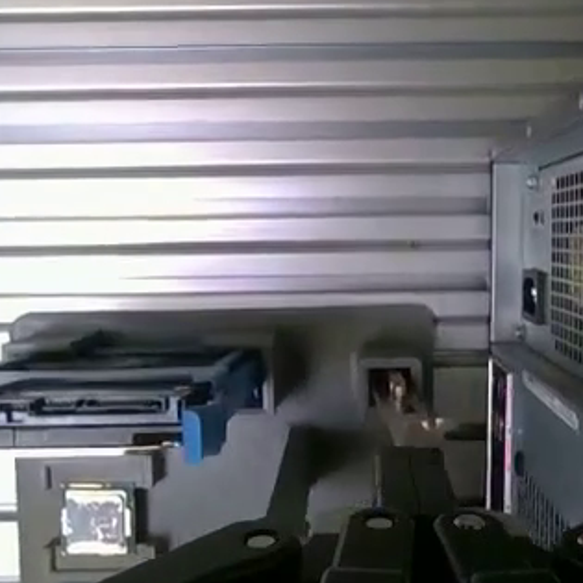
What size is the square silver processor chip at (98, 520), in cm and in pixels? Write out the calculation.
True span ~ 3.5 cm
Opposite edges: (62, 520), (132, 520)
Span in the image = 132 - 62 = 70 px
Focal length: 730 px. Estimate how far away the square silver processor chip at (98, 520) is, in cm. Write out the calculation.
Distance from the camera = focal length * true span / span in the image = 730 * 3.5 / 70 = 36.5 cm
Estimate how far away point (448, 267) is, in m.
0.376
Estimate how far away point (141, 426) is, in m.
0.226
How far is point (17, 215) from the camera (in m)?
0.374
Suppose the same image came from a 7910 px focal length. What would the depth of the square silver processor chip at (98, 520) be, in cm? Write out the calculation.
Distance from the camera = focal length * true span / span in the image = 7910 * 3.5 / 70 = 395.5 cm
